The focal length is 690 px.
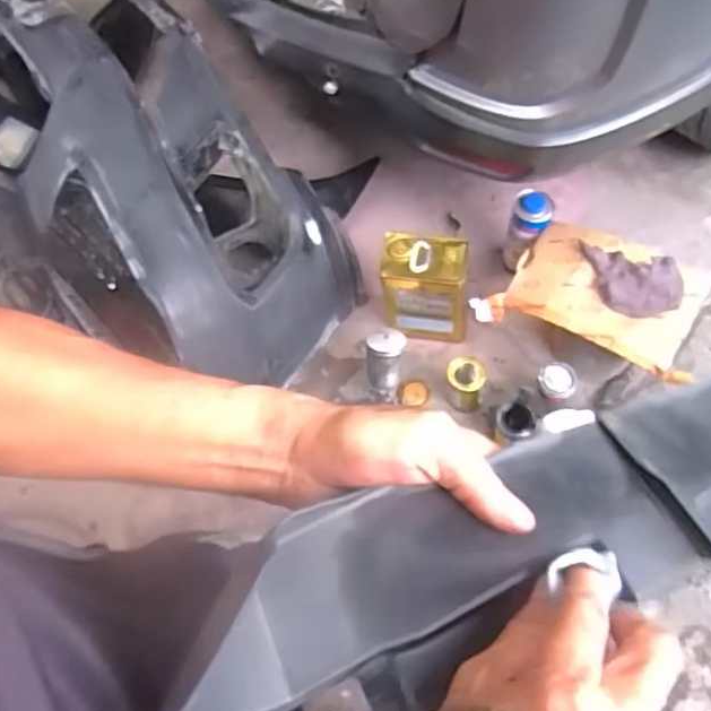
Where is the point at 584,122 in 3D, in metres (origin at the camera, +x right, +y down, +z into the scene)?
(0.371, -0.377, 1.072)

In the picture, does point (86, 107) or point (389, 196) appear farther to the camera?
point (389, 196)

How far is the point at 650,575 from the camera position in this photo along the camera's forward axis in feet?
1.064

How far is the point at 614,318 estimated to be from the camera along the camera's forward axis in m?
1.204

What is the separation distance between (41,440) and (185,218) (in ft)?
3.129

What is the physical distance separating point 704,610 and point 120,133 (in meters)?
1.320

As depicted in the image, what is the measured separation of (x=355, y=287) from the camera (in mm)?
1450

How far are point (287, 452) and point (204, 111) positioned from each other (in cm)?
111.7

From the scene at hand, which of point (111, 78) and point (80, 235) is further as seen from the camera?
point (80, 235)

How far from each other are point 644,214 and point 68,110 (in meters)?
1.210

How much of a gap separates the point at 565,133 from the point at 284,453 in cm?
88.9

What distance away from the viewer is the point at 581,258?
1.268m

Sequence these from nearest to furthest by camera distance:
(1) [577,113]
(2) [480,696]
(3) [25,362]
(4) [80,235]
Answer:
(2) [480,696], (3) [25,362], (1) [577,113], (4) [80,235]

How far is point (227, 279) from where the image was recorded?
1.279m

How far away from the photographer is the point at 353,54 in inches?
45.85

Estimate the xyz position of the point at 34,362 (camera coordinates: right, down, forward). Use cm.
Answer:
(-16.2, 0.2, 36.1)

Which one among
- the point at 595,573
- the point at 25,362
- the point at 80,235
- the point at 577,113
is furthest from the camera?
the point at 80,235

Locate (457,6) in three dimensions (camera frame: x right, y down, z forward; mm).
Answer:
(152, -522, 995)

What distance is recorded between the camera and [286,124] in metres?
1.725

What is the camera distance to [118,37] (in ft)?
5.396

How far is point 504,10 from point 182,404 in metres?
0.823

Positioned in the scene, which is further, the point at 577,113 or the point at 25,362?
the point at 577,113

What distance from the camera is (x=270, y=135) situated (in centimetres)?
170.9
